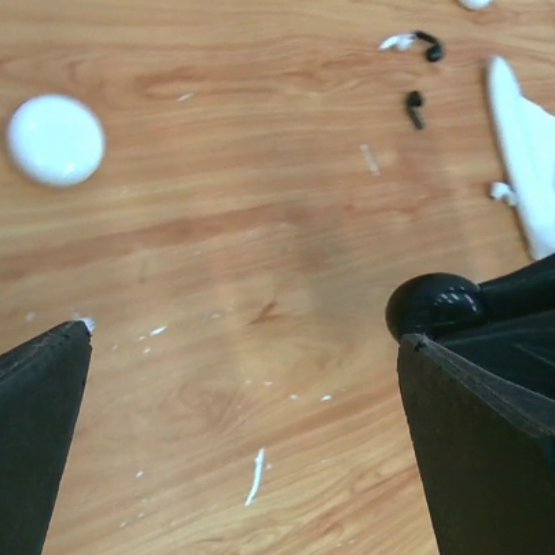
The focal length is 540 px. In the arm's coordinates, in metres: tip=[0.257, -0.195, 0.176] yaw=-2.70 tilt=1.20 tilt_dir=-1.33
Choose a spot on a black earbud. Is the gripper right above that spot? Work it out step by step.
Black earbud: pixel (436, 50)
Going straight down, the gripper lands at: (97, 380)
Gap right in the image ≈ 0.263 m
Gap up in the image ≈ 0.305 m
Image right, in the arm's axes = (cos(yaw), sin(yaw)) = (cos(-2.70), sin(-2.70)) = (-0.904, -0.427)
Image up, in the arm's axes = (-sin(yaw), cos(yaw)) = (0.427, -0.904)
Move = gap right · image right + gap up · image up = 0.263 · (-0.904, -0.427) + 0.305 · (0.427, -0.904) = (-0.108, -0.388) m
Target = tip + move = (0.257, -0.195) + (-0.108, -0.388) = (0.149, -0.583) m
Length of the move = √((-0.108)² + (-0.388)²) = 0.403 m
Lined up (within 0.02 m)? 0.403 ≥ 0.02, so no
